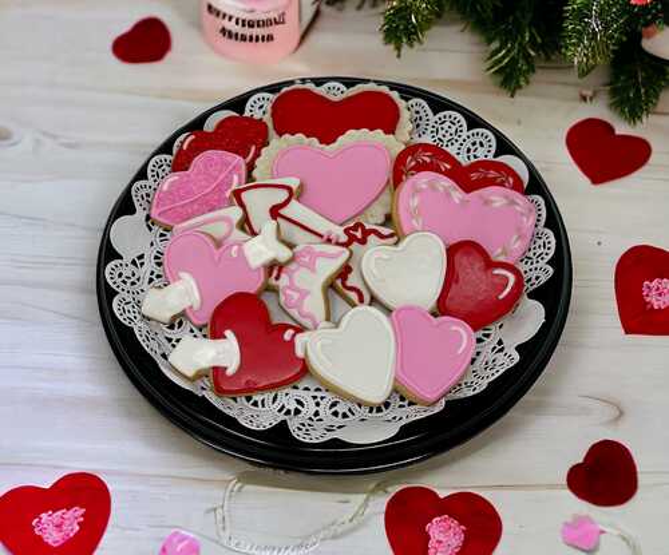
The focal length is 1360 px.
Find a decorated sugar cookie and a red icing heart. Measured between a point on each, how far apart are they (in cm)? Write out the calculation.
Decorated sugar cookie: at (210, 273), depth ≈ 88.7 cm
Red icing heart: at (454, 169), depth ≈ 93.5 cm
Offset across the image ≈ 17.8 cm
Depth offset = 93.5 - 88.7 = 4.8 cm
Distance = sqrt(offset across the image^2 + depth offset^2) = sqrt(17.8^2 + 4.8^2) = 18.4 cm
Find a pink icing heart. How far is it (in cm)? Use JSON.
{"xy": [467, 214], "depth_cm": 91.3}
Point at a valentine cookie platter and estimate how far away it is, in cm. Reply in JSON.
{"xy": [335, 274], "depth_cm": 88.6}
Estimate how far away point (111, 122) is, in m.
1.030
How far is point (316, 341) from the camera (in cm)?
85.1
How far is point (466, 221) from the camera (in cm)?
91.2
